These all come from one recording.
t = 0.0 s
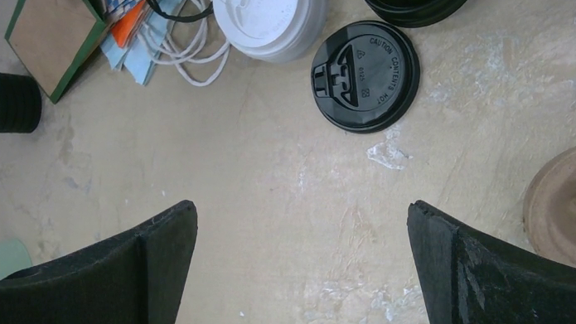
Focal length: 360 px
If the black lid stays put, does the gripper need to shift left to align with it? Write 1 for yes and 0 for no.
0
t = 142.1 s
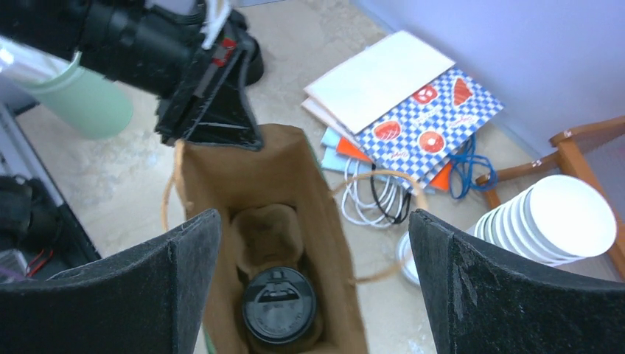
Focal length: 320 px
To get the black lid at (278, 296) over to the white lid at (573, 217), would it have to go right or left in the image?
right
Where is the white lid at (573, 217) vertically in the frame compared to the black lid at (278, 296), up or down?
up
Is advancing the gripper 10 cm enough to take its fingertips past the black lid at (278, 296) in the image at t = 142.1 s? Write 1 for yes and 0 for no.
1
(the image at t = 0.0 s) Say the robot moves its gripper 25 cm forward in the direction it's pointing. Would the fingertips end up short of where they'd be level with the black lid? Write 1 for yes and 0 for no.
0
